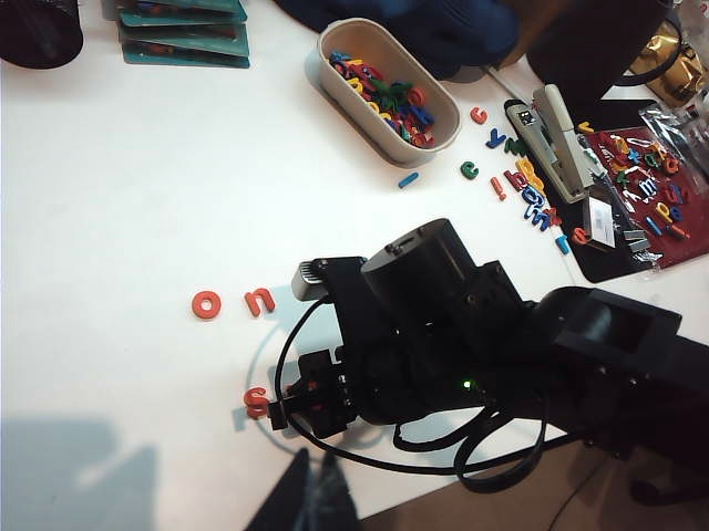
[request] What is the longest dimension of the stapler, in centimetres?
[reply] roughly 15.0 centimetres
